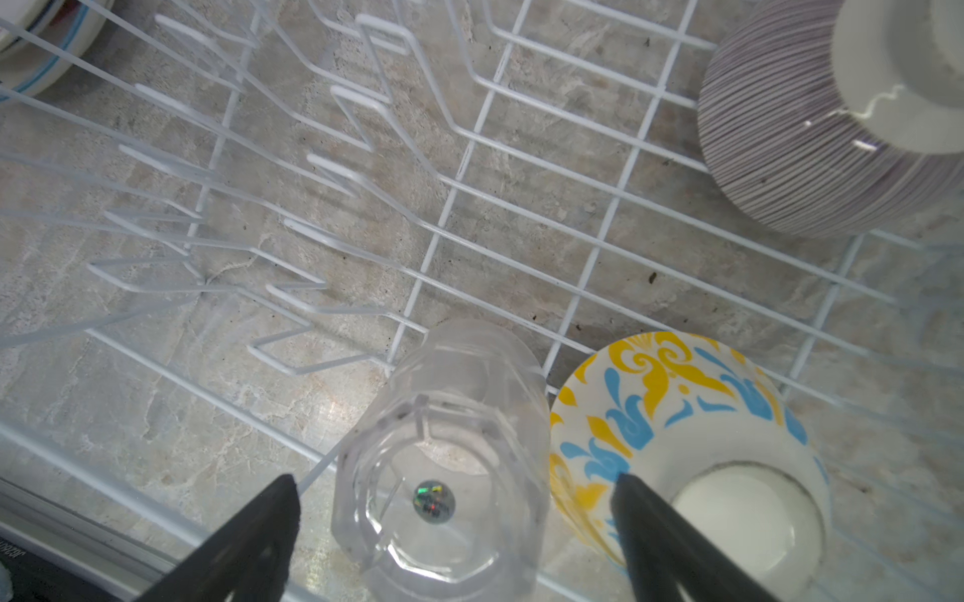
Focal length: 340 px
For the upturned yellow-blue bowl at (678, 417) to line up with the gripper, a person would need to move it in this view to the left.
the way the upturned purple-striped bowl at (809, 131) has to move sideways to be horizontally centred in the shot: left.
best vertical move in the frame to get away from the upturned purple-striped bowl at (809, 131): down
